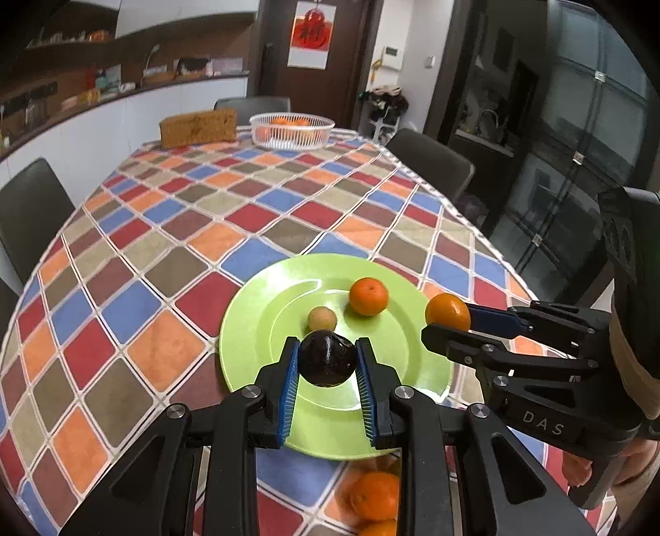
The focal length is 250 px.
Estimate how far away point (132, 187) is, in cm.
41.7
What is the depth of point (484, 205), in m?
1.96
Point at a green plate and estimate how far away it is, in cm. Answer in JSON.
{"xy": [269, 311], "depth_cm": 23.9}
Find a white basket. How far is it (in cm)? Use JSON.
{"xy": [267, 135], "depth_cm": 61.5}
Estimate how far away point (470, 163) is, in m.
0.51
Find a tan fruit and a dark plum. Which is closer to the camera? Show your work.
Tan fruit: pixel (321, 317), depth: about 22.5 cm
Dark plum: pixel (326, 356), depth: about 10.3 cm
Depths: 10.3 < 22.5
Closer to the camera: dark plum
